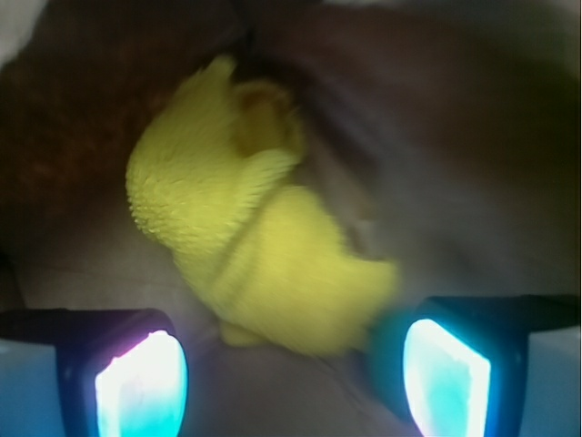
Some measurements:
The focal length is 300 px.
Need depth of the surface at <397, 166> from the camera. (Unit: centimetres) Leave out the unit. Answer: 11.6
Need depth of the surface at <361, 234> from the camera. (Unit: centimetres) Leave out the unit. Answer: 11.8
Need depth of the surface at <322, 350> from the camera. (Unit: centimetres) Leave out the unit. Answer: 11.0
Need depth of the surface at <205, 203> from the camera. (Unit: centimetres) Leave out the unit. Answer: 8.4
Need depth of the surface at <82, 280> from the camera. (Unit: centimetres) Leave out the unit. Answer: 13.1
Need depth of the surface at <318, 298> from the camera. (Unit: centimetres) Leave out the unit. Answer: 10.6
